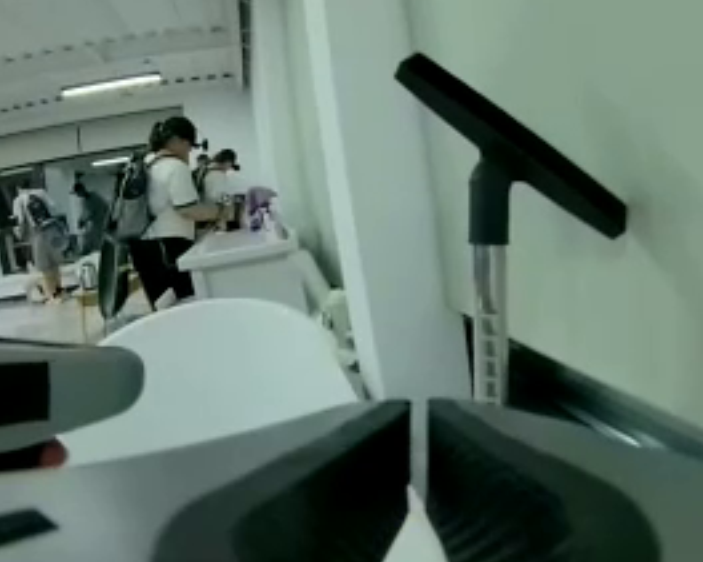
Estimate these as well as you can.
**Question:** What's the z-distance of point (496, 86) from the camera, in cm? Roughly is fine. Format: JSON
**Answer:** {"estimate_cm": 49}

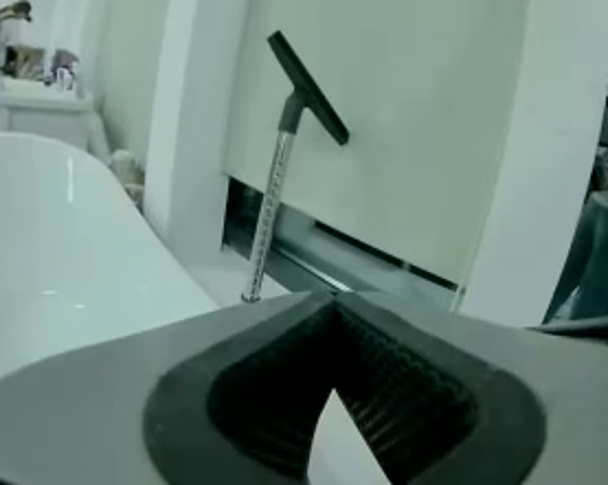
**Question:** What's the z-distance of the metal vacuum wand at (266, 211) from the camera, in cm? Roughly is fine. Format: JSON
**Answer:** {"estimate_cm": 63}

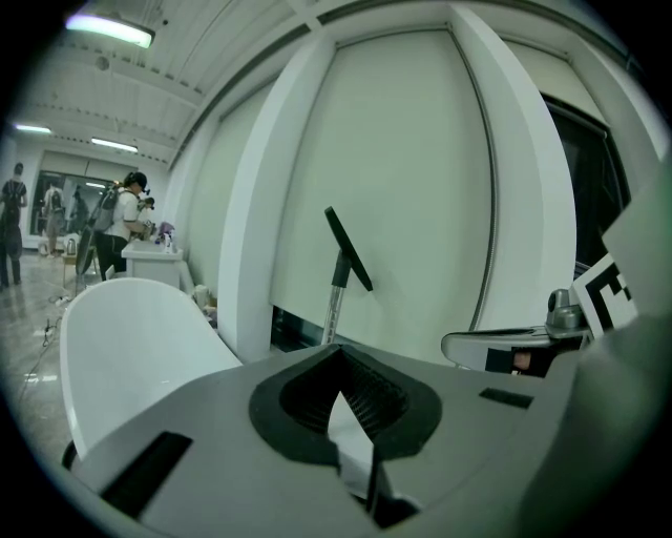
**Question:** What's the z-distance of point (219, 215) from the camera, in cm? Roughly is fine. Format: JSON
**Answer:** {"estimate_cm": 107}

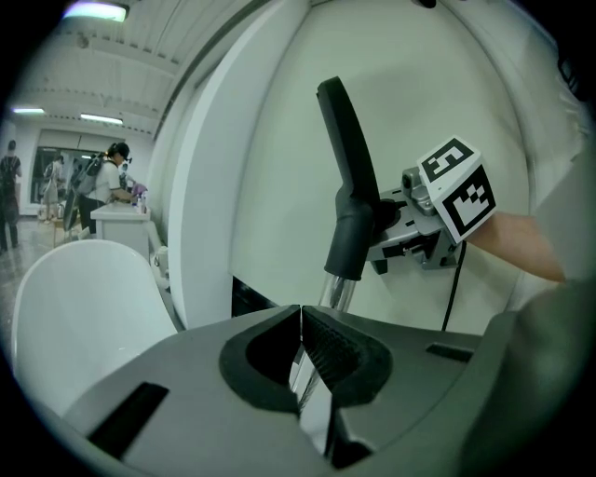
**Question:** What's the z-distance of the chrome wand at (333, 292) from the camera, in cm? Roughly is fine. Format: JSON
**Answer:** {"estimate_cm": 13}

